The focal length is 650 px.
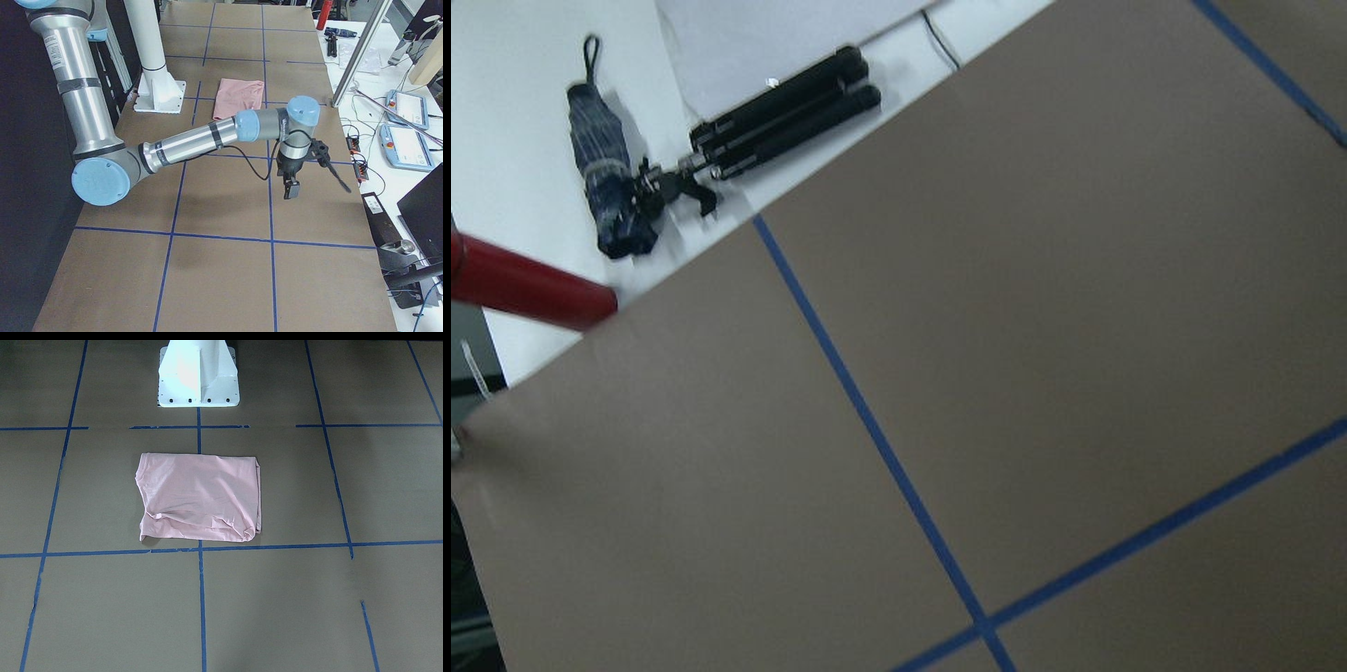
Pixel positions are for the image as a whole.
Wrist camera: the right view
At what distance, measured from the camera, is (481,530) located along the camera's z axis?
614 millimetres

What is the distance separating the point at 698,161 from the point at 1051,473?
420 millimetres

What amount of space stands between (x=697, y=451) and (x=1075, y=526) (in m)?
0.320

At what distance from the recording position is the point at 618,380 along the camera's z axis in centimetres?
60.1

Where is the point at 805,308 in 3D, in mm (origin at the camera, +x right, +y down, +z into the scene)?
(-79, -26, 550)

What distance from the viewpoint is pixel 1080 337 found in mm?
483

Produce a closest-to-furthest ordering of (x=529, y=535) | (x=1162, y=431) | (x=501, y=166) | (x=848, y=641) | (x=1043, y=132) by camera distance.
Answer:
(x=1162, y=431) < (x=848, y=641) < (x=1043, y=132) < (x=529, y=535) < (x=501, y=166)

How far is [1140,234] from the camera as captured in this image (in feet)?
1.590

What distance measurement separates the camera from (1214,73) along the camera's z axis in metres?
0.493

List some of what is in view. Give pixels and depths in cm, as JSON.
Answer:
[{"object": "red bottle", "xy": [521, 288], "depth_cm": 52.3}, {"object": "black tripod", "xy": [780, 113], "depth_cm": 59.0}, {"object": "folded umbrella", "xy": [607, 175], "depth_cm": 61.2}]

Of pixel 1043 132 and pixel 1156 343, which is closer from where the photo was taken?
pixel 1156 343

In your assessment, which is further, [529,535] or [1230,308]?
[529,535]

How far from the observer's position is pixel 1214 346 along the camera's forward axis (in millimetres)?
451

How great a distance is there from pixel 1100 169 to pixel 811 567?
38.6 cm

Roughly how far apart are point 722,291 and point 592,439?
182 millimetres

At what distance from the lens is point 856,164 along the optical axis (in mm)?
579

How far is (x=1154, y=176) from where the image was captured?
0.491 metres

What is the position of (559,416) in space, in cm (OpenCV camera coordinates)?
(-31.9, 7.2, 61.0)
